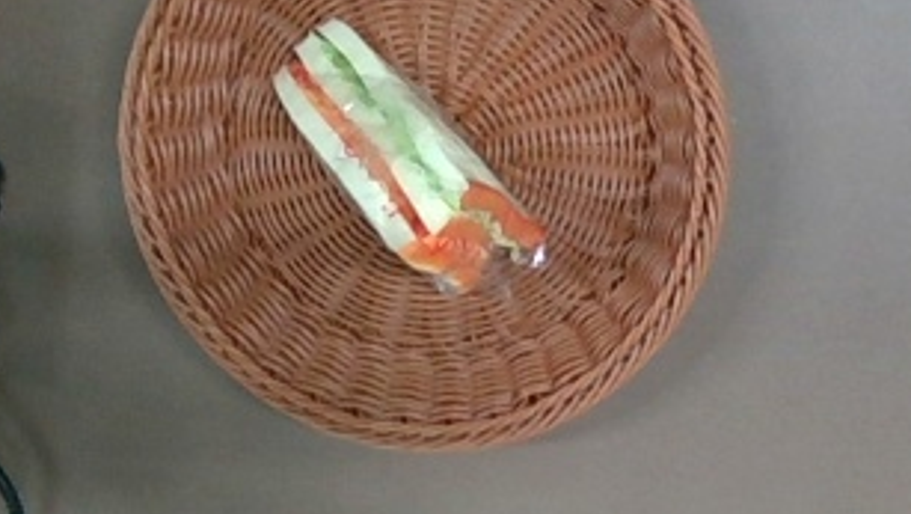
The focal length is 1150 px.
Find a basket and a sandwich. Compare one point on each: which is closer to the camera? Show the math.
Basket: pixel (609, 22), depth ~ 57.7 cm
Sandwich: pixel (405, 153), depth ~ 50.5 cm
Compare the depths: 50.5 < 57.7
Closer to the camera: sandwich
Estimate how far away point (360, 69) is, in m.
0.545
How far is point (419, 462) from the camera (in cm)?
63.8
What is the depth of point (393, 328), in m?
0.611
